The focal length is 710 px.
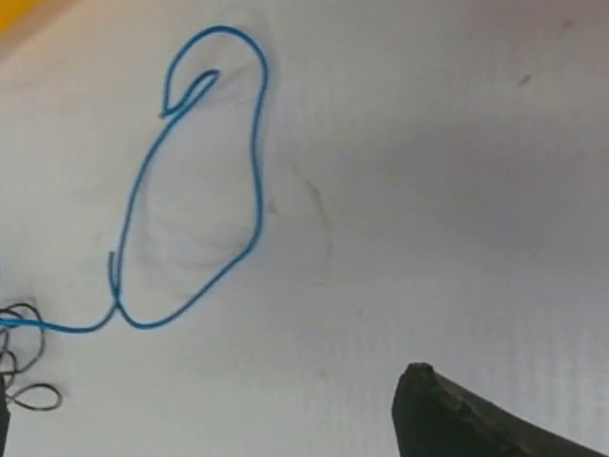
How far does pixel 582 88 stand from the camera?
206mm

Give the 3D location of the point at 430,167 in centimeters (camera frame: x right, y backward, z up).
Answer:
(3.7, -22.4, 1.8)

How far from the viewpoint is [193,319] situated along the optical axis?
10.43 inches

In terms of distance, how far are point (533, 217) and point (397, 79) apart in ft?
0.188

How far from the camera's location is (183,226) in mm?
260

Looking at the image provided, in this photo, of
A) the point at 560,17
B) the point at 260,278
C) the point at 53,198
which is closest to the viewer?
the point at 560,17

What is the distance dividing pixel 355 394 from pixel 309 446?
0.095 ft

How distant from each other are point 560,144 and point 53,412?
0.231 meters

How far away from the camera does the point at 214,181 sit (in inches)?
9.91

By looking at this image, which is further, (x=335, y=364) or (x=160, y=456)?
(x=160, y=456)

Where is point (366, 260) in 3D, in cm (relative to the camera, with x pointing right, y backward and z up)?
(1.9, -23.6, -1.1)

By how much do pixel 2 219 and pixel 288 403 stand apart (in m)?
0.147

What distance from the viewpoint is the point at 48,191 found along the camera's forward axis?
28.1 cm

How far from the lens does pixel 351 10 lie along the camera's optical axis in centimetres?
22.5

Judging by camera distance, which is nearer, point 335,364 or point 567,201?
point 567,201

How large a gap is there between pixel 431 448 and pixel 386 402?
0.379 feet

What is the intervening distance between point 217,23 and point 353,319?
0.358 ft

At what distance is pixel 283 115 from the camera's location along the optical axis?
23.9 centimetres

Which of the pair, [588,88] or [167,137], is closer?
[588,88]

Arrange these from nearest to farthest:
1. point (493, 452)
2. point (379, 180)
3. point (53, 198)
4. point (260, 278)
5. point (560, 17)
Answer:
point (493, 452) → point (560, 17) → point (379, 180) → point (260, 278) → point (53, 198)

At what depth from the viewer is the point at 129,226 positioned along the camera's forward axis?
26.8cm

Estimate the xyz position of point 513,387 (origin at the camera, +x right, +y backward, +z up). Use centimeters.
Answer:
(6.4, -22.5, -5.0)

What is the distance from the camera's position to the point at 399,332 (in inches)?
9.28
